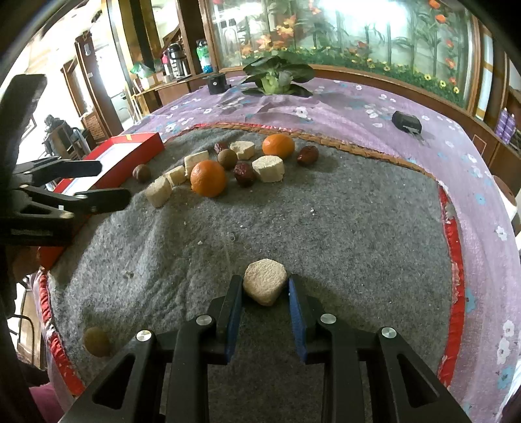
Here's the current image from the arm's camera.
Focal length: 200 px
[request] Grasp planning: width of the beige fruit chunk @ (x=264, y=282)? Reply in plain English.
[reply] The beige fruit chunk @ (x=264, y=282) measures 2.5 centimetres across.
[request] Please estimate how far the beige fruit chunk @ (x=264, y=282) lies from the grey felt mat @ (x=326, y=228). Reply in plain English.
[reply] The beige fruit chunk @ (x=264, y=282) and the grey felt mat @ (x=326, y=228) are 6.8 centimetres apart.
